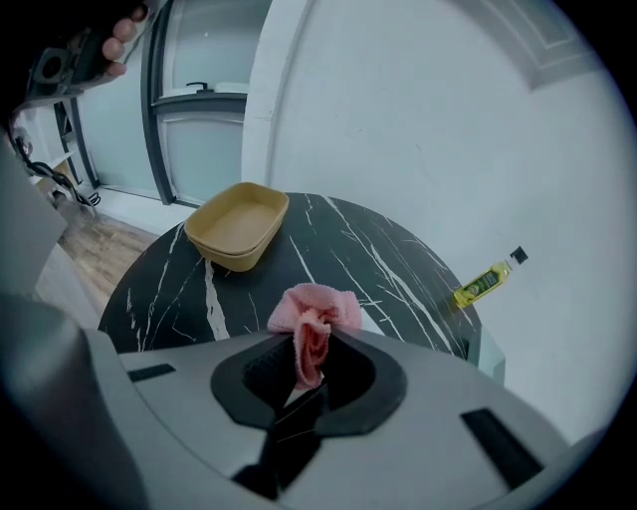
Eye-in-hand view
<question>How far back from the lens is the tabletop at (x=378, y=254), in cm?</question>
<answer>From where the picture was taken, the tabletop at (x=378, y=254) is about 32.7 cm away.</answer>
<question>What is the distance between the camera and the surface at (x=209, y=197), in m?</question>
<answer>The surface at (x=209, y=197) lies at roughly 1.054 m from the camera.</answer>
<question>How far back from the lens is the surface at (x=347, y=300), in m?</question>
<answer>The surface at (x=347, y=300) is at a depth of 0.108 m.</answer>
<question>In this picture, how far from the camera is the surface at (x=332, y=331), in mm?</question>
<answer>Seen from the camera, the surface at (x=332, y=331) lies at a depth of 87 mm.</answer>
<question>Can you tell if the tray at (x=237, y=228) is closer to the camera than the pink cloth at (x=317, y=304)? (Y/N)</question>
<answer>N</answer>
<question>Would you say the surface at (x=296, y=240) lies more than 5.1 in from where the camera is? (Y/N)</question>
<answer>Y</answer>
